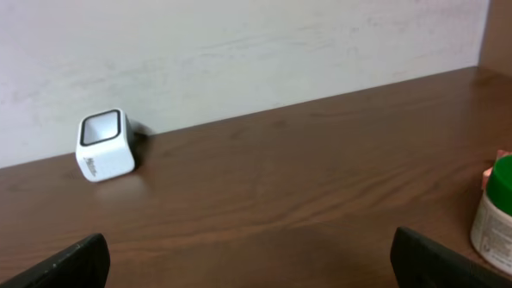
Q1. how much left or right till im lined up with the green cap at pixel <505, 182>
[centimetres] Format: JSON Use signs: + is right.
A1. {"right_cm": 20.1}

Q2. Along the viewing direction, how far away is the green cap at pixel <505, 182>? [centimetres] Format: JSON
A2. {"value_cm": 21.5}

